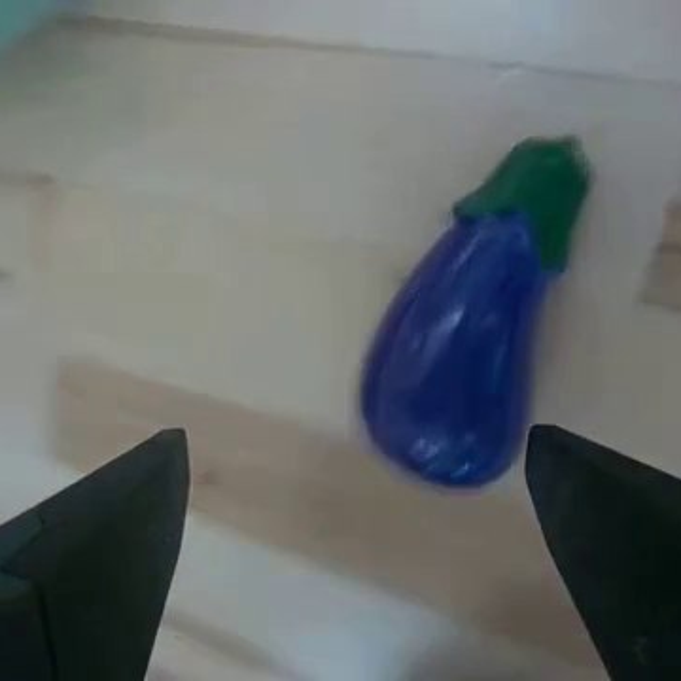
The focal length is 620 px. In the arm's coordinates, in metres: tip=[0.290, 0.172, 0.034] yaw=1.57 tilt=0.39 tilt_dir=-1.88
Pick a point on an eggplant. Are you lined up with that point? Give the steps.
Eggplant: at (462, 350)
Spot straight below the gripper: (385, 415)
Error right in the picture ≈ 0.015 m
Error up in the picture ≈ 0.015 m
Picture right, in the arm's axes = (cos(yaw), sin(yaw)) = (cos(1.57), sin(1.57)) = (0.001, 1.000)
Picture up, in the arm's axes = (-sin(yaw), cos(yaw)) = (-1.000, 0.001)
Move = error right × picture right + error up × picture up = 0.015 × (0.001, 1.000) + 0.015 × (-1.000, 0.001) = (-0.015, 0.015) m
Target = tip + move = (0.290, 0.172) + (-0.015, 0.015) = (0.275, 0.187) m
Length of the move = √((-0.015)² + 0.015²) = 0.021 m
Lined up (within 0.02 m)? 0.021 ≥ 0.02, so no
